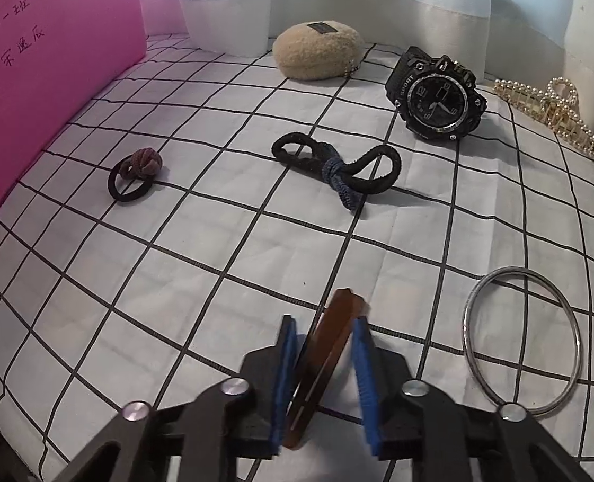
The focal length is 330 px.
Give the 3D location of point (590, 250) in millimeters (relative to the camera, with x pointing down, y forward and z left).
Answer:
(5, 139, -178)

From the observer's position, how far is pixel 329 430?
10.6 cm

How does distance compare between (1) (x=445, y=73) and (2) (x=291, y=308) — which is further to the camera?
(1) (x=445, y=73)

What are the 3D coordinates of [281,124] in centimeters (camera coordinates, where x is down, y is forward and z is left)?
(-7.8, 20.9, 1.1)

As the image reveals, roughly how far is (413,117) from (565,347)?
160mm

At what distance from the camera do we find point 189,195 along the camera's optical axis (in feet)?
0.58

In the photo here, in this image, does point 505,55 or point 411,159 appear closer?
point 411,159

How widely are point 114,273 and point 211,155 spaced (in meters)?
0.09

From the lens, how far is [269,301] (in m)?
0.14

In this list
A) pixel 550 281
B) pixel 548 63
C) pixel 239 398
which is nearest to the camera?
pixel 239 398

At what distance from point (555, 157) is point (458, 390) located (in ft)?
0.66

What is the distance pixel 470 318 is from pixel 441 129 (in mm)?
121

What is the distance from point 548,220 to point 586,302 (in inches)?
2.23

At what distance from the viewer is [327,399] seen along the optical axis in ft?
0.37

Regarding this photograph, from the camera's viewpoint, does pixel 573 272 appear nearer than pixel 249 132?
Yes

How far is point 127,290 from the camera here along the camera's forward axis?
14.5cm

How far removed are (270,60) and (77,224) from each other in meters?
0.22

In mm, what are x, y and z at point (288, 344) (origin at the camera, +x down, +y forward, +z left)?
(34, 103, 3)

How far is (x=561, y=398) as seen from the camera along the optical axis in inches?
3.82

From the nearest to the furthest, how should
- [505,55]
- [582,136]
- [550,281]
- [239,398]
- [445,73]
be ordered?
[239,398]
[550,281]
[445,73]
[582,136]
[505,55]

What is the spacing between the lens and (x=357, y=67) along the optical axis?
0.25m

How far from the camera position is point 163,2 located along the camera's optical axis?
0.33 metres

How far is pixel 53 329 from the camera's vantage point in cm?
13.3
